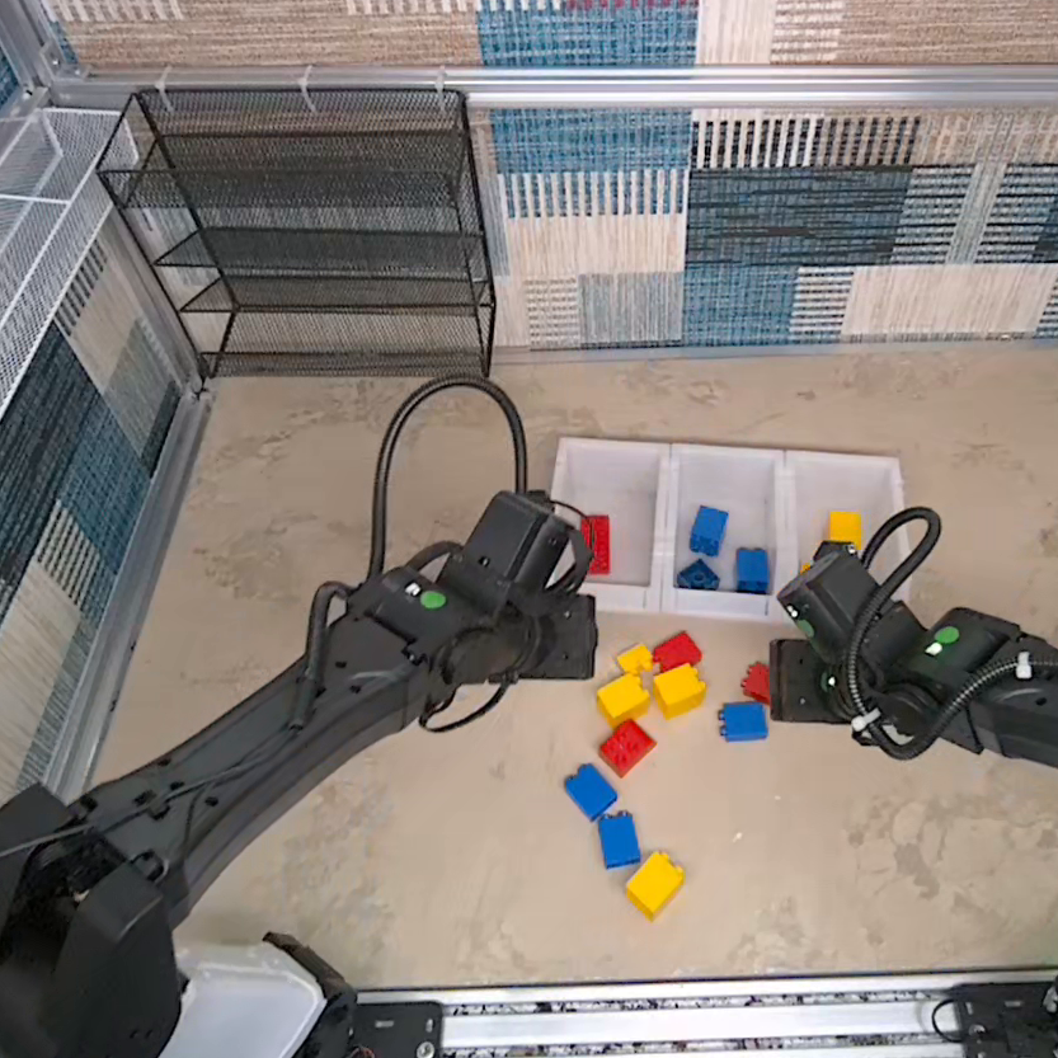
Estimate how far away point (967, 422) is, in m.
1.148
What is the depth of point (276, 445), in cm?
114.7
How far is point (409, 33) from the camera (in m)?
0.933
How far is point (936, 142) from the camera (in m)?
1.047
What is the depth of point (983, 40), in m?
0.950
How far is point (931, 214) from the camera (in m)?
1.123
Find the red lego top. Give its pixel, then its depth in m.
(680, 650), 0.952 m
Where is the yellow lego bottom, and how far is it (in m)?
(657, 882), 0.810 m
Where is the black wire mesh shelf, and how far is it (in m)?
(282, 233), 1.113 m
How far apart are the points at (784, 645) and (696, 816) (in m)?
0.197
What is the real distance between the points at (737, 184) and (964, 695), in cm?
67.5
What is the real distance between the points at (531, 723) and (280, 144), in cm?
66.0
